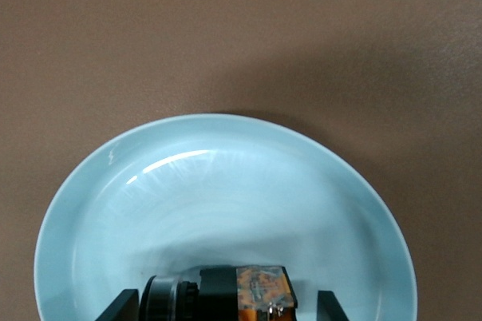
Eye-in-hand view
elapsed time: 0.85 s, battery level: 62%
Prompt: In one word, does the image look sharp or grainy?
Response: Grainy

Prompt: How far would the fingers have to move in a straight line to touch the light blue plate located at 230,196? Give it in millimetres.
Response: about 62 mm

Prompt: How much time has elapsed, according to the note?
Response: The elapsed time is 0.85 s.

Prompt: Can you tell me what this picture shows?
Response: A light blue plate sits on a brown surface, with a black object that has a mottled orange and dark section at the bottom, between two dark gripper fingers.

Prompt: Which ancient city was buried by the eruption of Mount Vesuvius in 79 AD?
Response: Pompeii was buried by that eruption.

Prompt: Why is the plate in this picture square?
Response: The plate isn't square; it has a rounded edge.

